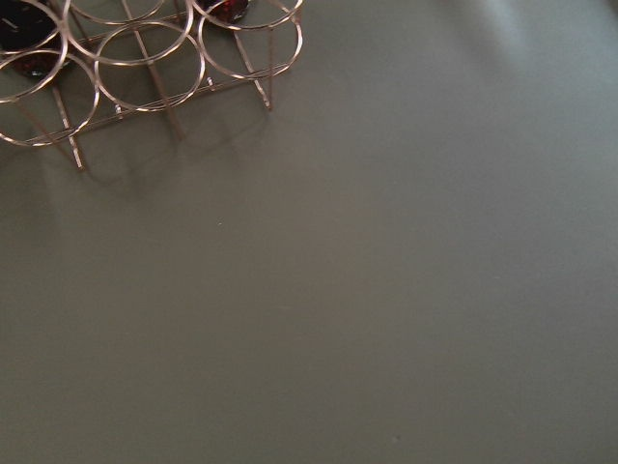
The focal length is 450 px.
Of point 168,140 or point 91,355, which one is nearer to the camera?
point 91,355

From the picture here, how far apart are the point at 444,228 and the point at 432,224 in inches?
0.48

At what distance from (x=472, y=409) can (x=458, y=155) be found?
0.232m

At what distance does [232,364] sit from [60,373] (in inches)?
5.26

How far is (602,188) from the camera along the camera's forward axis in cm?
44.4

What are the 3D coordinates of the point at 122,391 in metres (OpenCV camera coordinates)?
(-0.147, 0.123, 0.353)

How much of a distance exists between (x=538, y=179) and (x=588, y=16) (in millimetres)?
222

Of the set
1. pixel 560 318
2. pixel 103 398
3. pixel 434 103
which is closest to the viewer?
pixel 103 398

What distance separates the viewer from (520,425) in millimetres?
374

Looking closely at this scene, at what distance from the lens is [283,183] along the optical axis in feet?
1.355

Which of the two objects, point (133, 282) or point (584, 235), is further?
point (584, 235)

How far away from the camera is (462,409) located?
0.374 m

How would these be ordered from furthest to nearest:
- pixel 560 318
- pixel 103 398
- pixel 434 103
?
pixel 434 103 → pixel 560 318 → pixel 103 398

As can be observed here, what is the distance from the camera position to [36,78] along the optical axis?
0.416m

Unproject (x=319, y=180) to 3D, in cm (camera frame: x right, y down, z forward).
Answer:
(0.9, -5.0, 41.7)

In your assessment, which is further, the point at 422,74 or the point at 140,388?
the point at 422,74

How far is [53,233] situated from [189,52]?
0.212m

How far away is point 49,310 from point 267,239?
0.186 metres

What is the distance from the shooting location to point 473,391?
0.379 metres

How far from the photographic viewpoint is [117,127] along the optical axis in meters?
0.412

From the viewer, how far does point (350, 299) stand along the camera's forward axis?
390mm

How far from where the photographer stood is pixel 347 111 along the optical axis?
0.439 m

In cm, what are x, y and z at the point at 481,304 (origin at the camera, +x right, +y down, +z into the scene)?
(15.3, 6.3, 40.0)
